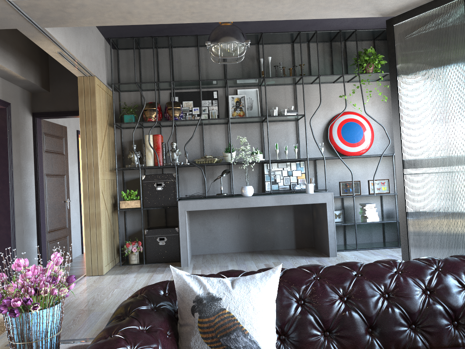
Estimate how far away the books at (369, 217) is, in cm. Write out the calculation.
Opposite edges: (360, 217), (378, 217)
True span: about 27.3 cm
Span in pixels = 378 - 360 = 18 px
Focal length: about 400 px
Distance = focal length * true span / span in pixels = 400 * 27.3 / 18 = 606.7 cm
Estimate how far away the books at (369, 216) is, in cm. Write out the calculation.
Opposite edges: (361, 217), (378, 216)
True span: about 26.2 cm
Span in pixels = sqrt((378 - 361)^2 + (217 - 216)^2) = 17 px
Distance = focal length * true span / span in pixels = 400 * 26.2 / 17 = 616.5 cm
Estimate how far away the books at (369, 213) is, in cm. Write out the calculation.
Opposite edges: (359, 213), (377, 213)
True span: about 27.8 cm
Span in pixels = 377 - 359 = 18 px
Distance = focal length * true span / span in pixels = 400 * 27.8 / 18 = 617.8 cm
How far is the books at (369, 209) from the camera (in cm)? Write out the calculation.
Opposite edges: (360, 209), (376, 208)
True span: about 24.6 cm
Span in pixels = sqrt((376 - 360)^2 + (209 - 208)^2) = 16 px
Distance = focal length * true span / span in pixels = 400 * 24.6 / 16 = 615.0 cm
